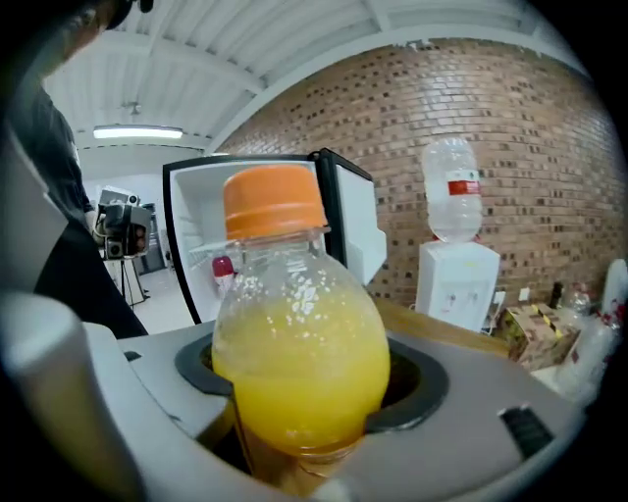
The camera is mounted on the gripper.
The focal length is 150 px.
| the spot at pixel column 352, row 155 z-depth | 1001 mm |
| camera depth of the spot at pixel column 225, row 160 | 307 mm |
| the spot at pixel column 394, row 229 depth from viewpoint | 972 mm |
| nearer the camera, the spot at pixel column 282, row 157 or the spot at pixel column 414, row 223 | the spot at pixel column 282, row 157 |
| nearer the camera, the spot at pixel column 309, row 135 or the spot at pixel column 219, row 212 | the spot at pixel column 219, row 212 |
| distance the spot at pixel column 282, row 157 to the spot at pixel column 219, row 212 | 313 mm |
